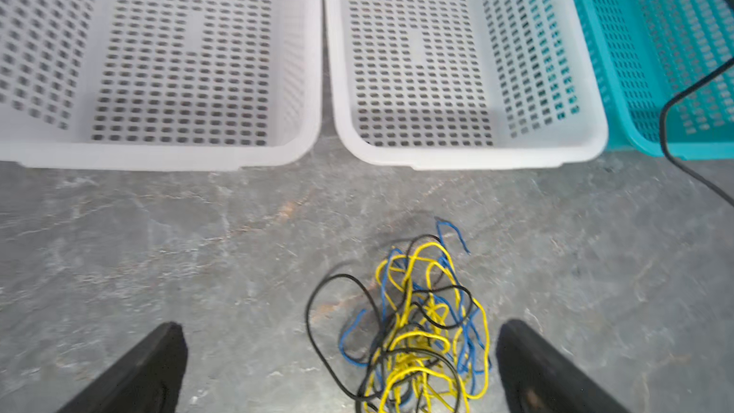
With depth held fixed, what translation aligns the gripper with the white basket at (461, 68)?
right: 6.6 inches; up: 0.0 inches
Report the distance the white basket at (461, 68) lies ahead of the fingertips along the gripper's heading.
around 14.1 inches
